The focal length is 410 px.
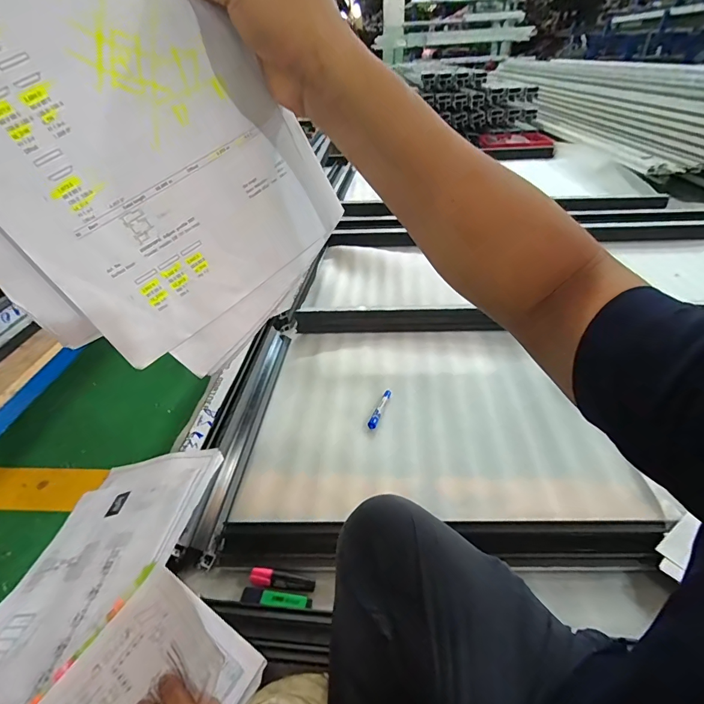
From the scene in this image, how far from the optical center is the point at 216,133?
11.85 inches

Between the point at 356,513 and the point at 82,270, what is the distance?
1.454ft

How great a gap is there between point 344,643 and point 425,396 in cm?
62.5

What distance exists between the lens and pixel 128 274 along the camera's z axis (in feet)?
0.972

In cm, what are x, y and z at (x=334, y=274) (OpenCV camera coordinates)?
(-6.7, -30.2, 159.2)

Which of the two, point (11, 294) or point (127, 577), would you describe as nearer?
point (11, 294)

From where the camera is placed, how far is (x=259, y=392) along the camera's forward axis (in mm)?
1071

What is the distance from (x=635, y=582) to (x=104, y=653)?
78.0 centimetres

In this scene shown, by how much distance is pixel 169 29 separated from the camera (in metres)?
0.269

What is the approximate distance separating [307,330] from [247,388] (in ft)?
0.991

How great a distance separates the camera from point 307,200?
14.13 inches

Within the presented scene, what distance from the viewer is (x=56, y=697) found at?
19.27 inches

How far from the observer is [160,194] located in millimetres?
292

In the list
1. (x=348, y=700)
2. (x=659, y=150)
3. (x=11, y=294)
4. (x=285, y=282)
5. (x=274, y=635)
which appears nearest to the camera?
(x=11, y=294)

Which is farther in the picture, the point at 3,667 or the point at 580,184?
the point at 580,184

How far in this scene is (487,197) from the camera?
30.1cm

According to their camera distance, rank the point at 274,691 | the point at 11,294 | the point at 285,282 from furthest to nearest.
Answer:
the point at 274,691 > the point at 285,282 > the point at 11,294

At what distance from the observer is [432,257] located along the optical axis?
34.4cm

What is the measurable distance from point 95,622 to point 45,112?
637 mm

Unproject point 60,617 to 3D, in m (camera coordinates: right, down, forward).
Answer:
(-0.429, 0.392, 0.603)

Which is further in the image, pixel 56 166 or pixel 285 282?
pixel 285 282

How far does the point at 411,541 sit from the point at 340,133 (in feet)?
1.536

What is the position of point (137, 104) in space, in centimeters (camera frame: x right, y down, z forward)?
(-14.2, -16.4, 27.1)
